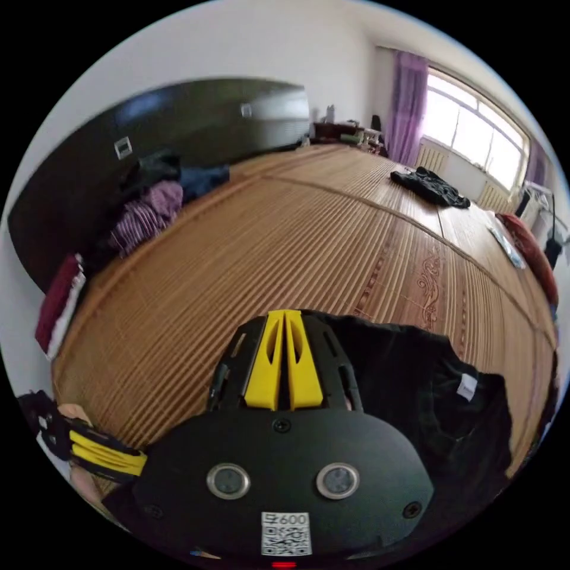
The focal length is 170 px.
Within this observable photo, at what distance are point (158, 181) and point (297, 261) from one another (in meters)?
0.681

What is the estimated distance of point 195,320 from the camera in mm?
282

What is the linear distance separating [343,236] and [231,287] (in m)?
0.286

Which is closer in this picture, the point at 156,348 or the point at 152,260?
the point at 156,348

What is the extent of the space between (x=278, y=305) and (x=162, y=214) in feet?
1.774

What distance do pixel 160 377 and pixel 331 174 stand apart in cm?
92.4

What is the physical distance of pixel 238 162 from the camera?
3.220 ft

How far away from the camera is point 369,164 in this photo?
32.03 inches

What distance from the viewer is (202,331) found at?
0.271 meters

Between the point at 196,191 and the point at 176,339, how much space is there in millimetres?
612

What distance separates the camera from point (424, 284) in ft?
0.944

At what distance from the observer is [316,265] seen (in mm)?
335

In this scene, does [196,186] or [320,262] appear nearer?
[320,262]

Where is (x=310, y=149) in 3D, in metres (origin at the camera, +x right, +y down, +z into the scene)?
(0.221, -1.176, 1.075)

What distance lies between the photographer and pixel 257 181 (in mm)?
612

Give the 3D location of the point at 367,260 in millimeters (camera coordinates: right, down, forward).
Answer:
(184, -67, 335)

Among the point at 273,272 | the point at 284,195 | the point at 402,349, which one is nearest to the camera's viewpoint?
the point at 402,349

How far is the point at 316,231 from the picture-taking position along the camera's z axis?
39.5 centimetres

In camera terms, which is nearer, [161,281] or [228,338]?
[228,338]

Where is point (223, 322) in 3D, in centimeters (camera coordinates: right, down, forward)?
(-10.5, 5.3, 27.8)

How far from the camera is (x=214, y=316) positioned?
0.285m

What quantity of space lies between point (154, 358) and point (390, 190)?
0.958m

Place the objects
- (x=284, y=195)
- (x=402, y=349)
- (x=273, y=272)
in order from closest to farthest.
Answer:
(x=402, y=349) → (x=273, y=272) → (x=284, y=195)
